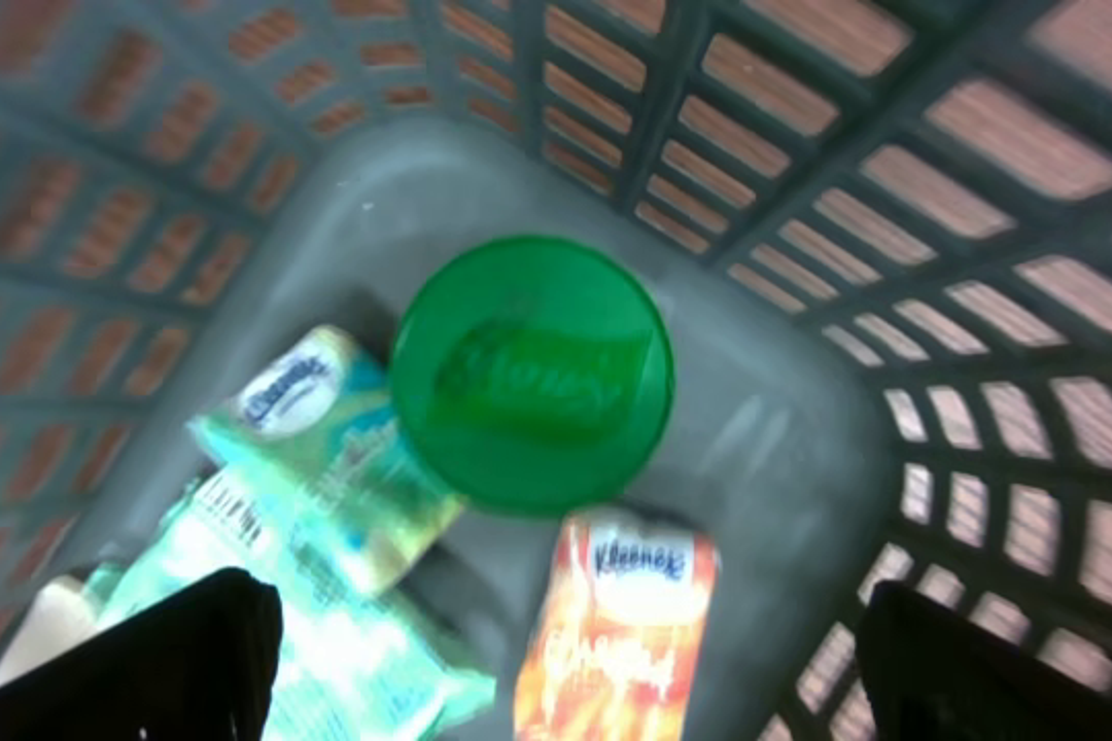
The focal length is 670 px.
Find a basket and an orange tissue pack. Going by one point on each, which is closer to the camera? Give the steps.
Basket: at (1053, 206), depth ~ 10.3 cm
Orange tissue pack: at (610, 620), depth ~ 21.0 cm
Comparison: 10.3 < 21.0
Answer: basket
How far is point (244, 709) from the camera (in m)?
0.091
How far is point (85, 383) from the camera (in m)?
0.193
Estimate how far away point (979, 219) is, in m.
0.117
